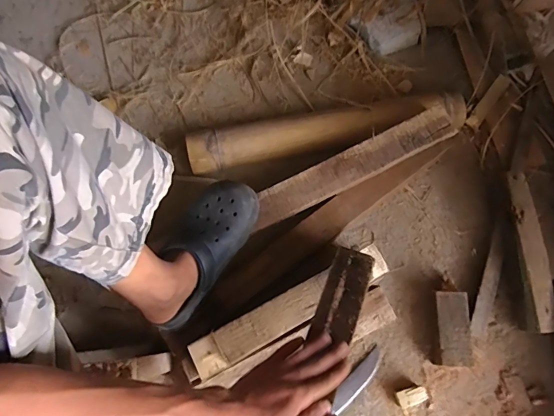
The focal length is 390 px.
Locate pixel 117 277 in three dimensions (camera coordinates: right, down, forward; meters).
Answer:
(-0.200, 0.087, 0.488)

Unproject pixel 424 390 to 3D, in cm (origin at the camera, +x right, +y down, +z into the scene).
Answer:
(25.2, 31.3, 66.7)

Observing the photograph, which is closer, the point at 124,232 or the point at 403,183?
the point at 124,232

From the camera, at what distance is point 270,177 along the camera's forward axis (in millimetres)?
845

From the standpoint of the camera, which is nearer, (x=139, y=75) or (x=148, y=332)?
(x=148, y=332)

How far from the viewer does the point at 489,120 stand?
2.799 feet

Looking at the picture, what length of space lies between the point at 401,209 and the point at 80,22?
0.843 meters

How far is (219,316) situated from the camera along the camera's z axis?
69.7 cm

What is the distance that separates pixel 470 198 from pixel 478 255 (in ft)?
0.401

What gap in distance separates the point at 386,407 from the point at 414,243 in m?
0.305

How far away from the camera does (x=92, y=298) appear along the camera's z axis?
2.390 ft

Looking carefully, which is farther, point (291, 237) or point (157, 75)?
point (157, 75)

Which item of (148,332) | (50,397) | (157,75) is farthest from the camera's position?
(157,75)

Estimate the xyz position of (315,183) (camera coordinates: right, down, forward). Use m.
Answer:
(0.072, -0.046, 0.734)

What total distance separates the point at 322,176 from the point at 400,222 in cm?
19.4

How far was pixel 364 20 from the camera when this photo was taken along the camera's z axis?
891 mm

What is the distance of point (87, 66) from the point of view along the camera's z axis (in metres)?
0.911

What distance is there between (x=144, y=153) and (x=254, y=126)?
391 mm

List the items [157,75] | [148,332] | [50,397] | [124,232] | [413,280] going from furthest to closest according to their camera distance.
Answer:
1. [157,75]
2. [413,280]
3. [148,332]
4. [124,232]
5. [50,397]

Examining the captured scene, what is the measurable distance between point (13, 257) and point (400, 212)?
2.227 feet

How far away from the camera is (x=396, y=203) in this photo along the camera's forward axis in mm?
802

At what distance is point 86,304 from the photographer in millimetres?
725

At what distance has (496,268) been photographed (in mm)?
740
